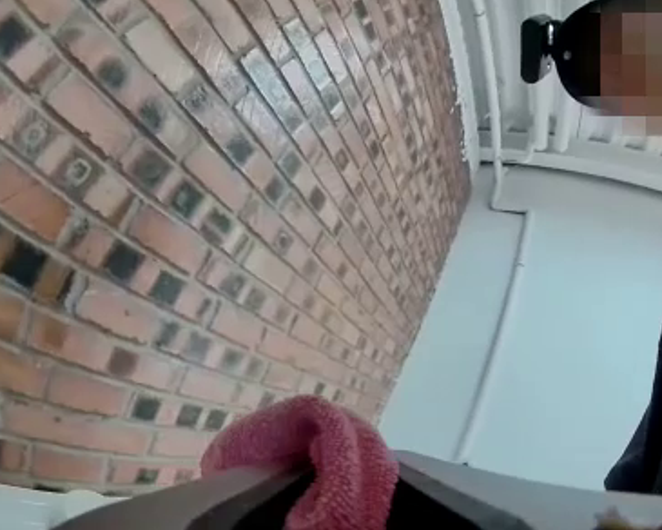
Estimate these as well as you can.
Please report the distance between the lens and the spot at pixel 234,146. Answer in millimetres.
435 millimetres.

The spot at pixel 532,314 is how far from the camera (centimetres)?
Approximately 101.2 centimetres.

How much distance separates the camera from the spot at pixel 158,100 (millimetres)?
331 millimetres from the camera.

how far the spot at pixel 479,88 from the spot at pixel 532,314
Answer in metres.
They're about 1.324 metres apart.

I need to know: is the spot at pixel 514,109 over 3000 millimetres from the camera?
No

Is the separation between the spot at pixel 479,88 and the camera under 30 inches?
No

